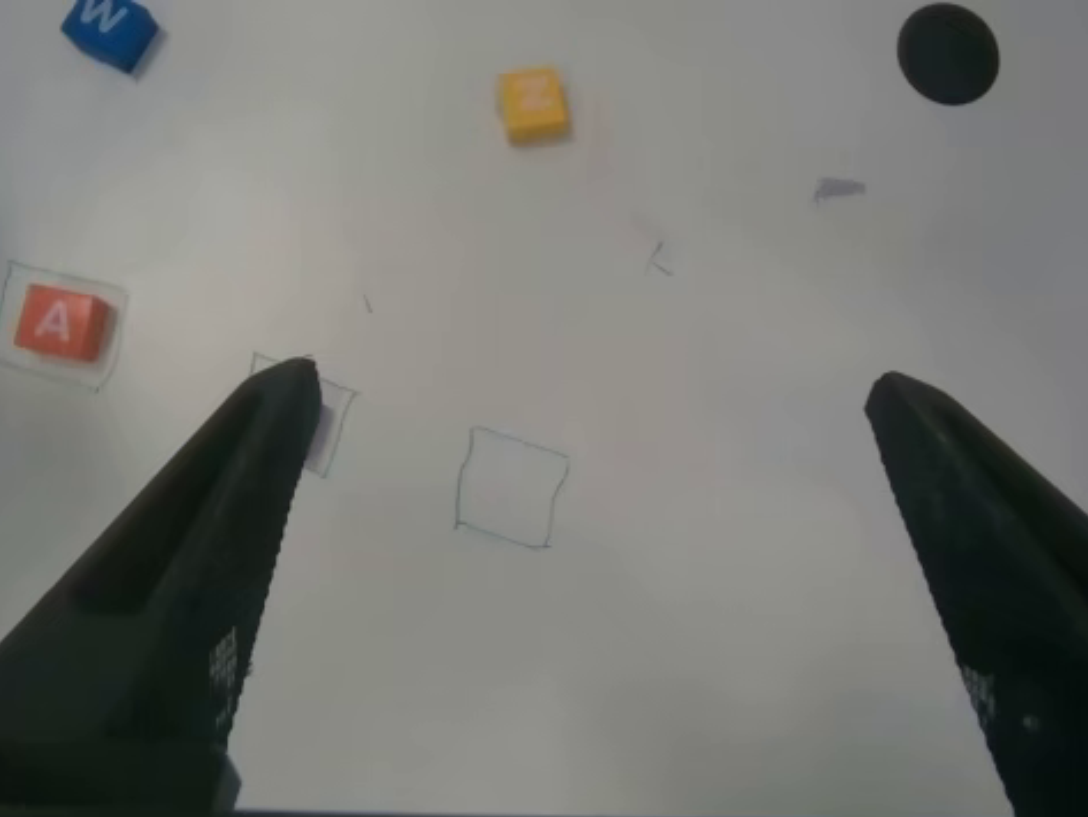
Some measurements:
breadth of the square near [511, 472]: 47 mm
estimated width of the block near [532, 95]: 31 mm
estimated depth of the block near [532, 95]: 366 mm
